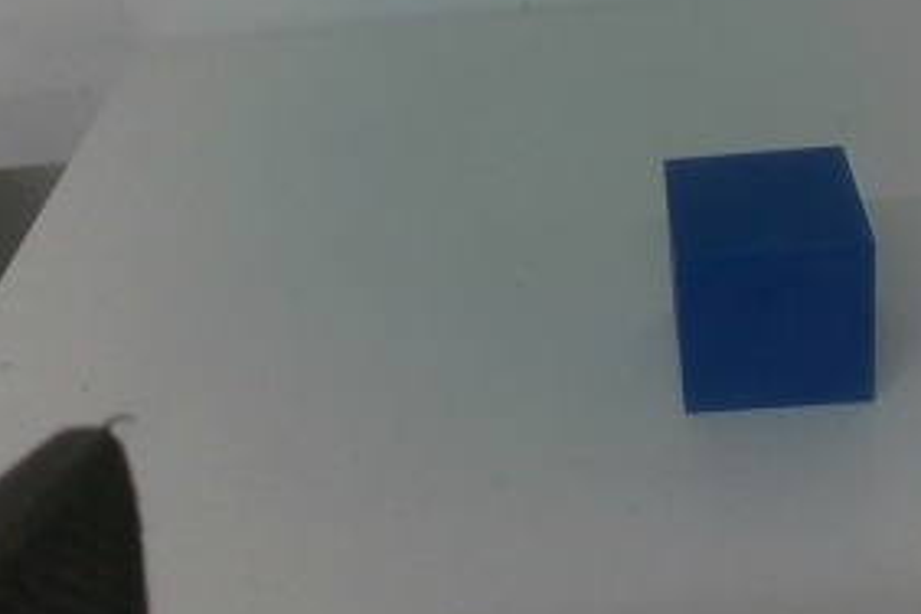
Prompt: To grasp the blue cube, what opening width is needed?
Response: about 50 millimeters

